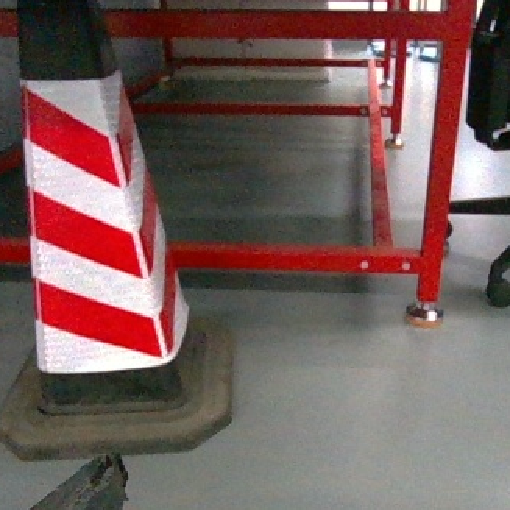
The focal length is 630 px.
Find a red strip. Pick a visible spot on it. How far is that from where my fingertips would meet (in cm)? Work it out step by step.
Where the fingertips would meet: at (370, 473), depth ~ 10.1 cm
Red strip: at (61, 225), depth ~ 86.3 cm
Ahead = object depth - fingertip depth = 86.3 - 10.1 = 76.2 cm
Right of the fingertips ~ -36.0 cm
Down from the fingertips ~ -17.2 cm
Total distance = sqrt(ahead**2 + right**2 + down**2) = sqrt(76.2**2 + (-36.0)**2 + (-17.2)**2) = 86.0 cm
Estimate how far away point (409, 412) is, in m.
1.04
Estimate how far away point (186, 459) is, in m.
0.94
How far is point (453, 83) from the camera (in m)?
1.03
